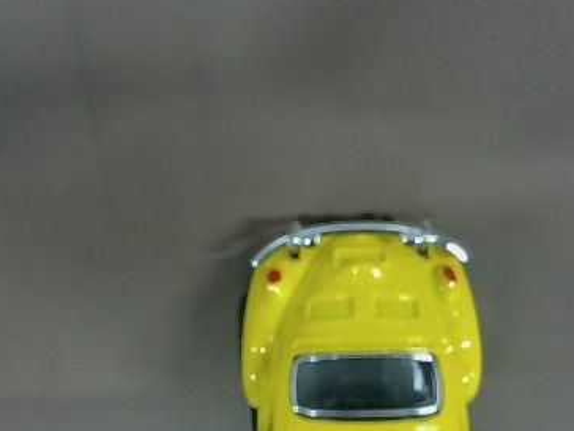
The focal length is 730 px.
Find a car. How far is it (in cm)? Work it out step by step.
Location: (358, 316)
Edge pixels: (256, 421), (467, 421)
Apparent span = 467 − 256 = 211 px
True span ≈ 3.9 cm
Depth = focal length × true span / apparent span = 730 × 3.9 / 211 = 13.5 cm
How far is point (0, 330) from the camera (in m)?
0.16
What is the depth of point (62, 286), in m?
0.15
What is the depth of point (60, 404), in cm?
16.7
